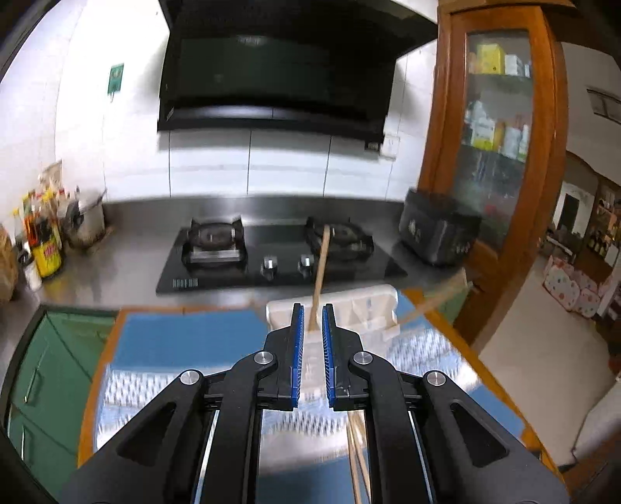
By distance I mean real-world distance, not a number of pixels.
The direct distance between the point at (195,339) and the point at (332,174) works out to 85 centimetres.
Straight-line distance, the point at (235,210) to the point at (452,322): 105 centimetres.
In the real scene, the point at (277,241) and the point at (370,133) are separated by 58 centimetres, point to point.
The point at (235,210) has a depth from the camera of 93 centimetres.
Measured from the camera, the farther of the point at (370,133) and the point at (195,339) is the point at (370,133).
The point at (332,174) lies at roughly 100 centimetres from the camera.
